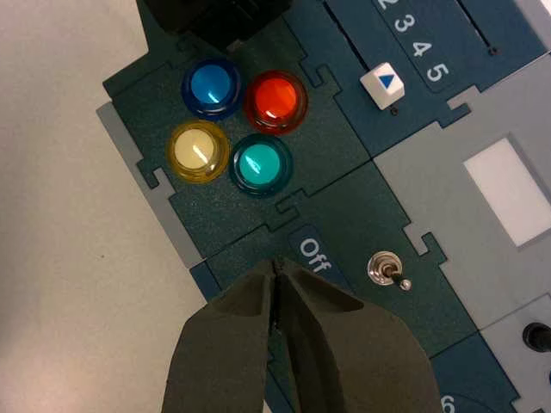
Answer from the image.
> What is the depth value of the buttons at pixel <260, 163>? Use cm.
In camera coordinates, the buttons at pixel <260, 163> has a depth of 17.7 centimetres.
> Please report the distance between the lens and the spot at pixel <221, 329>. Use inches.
The spot at pixel <221, 329> has a depth from the camera of 3.1 inches.
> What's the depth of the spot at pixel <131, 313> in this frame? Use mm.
Along the camera's viewing axis, the spot at pixel <131, 313> is 271 millimetres out.
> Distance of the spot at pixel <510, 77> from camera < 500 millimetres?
Yes
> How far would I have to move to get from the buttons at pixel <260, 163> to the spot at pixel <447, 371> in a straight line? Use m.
The segment joining the buttons at pixel <260, 163> and the spot at pixel <447, 371> has a length of 0.137 metres.
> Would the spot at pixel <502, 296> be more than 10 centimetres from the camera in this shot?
Yes
